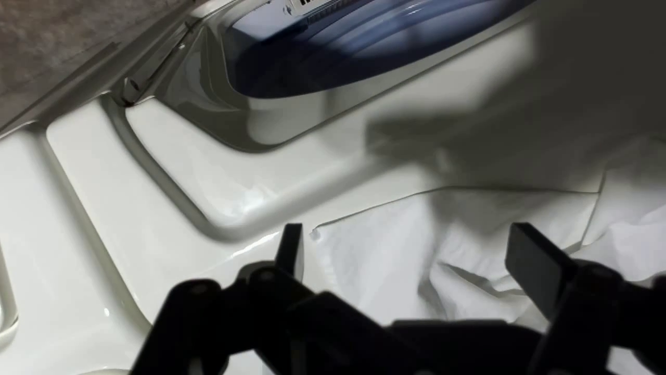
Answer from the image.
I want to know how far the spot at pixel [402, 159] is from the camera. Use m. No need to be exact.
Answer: 0.28 m.
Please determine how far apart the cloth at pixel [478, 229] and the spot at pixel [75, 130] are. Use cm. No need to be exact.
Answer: 32 cm.
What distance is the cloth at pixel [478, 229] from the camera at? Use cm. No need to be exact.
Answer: 31 cm.
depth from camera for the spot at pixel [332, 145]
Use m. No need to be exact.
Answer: 0.29 m.
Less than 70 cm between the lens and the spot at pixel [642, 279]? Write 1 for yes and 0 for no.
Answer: 1
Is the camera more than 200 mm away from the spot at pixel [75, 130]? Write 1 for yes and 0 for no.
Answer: 1
